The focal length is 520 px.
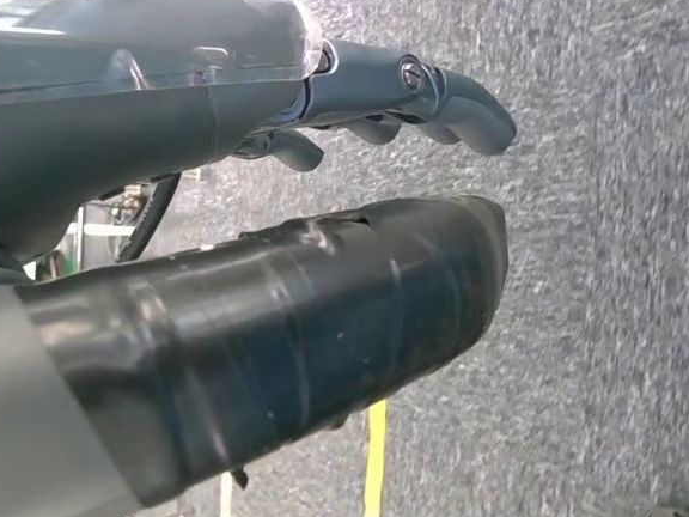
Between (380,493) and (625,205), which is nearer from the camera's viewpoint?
(625,205)

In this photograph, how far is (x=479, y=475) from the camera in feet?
1.164

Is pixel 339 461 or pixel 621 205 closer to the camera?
pixel 621 205

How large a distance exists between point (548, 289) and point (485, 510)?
0.535ft

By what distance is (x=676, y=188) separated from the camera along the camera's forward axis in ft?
0.853

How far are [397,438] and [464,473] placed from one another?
67mm

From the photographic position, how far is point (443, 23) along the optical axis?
374mm

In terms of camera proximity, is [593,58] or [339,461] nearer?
[593,58]

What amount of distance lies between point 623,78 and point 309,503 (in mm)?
451

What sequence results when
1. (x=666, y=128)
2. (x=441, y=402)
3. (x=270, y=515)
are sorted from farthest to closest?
(x=270, y=515) > (x=441, y=402) > (x=666, y=128)

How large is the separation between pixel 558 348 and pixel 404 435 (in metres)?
0.154

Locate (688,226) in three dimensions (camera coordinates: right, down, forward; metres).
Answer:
(0.178, -0.016, 0.256)

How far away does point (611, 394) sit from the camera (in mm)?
285

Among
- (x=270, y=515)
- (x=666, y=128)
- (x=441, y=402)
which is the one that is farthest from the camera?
(x=270, y=515)

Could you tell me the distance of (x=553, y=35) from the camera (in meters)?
0.310

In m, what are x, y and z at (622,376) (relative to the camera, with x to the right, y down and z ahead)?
(0.157, 0.066, 0.281)

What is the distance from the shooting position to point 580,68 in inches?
11.71

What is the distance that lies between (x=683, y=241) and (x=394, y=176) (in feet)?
0.707

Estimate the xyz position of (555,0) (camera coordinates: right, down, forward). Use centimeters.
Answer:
(12.9, -15.7, 30.9)

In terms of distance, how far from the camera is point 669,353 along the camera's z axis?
263mm

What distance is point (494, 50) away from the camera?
13.47 inches

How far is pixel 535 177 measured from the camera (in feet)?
1.053

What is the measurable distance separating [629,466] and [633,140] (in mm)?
181
